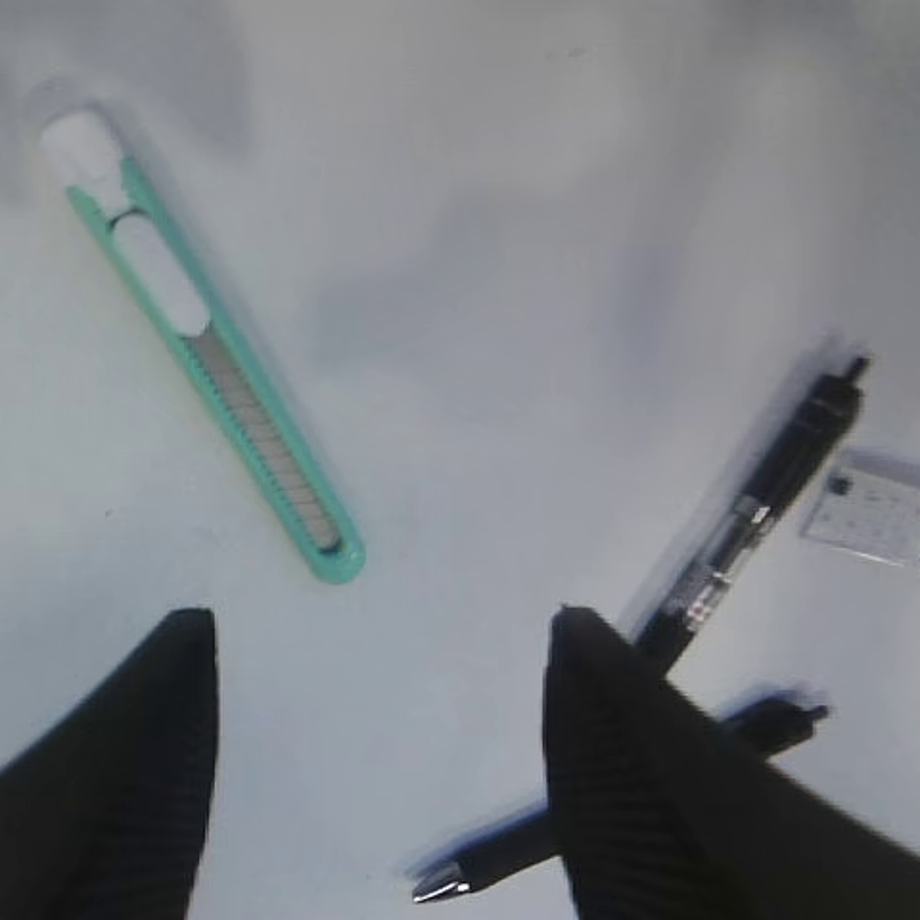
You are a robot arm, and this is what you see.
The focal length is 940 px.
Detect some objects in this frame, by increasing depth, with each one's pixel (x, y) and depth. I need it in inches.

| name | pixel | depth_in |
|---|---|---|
| green utility knife | [112, 194] | 7.5 |
| black pen | [802, 447] | 10.7 |
| black pen | [773, 725] | 11.9 |

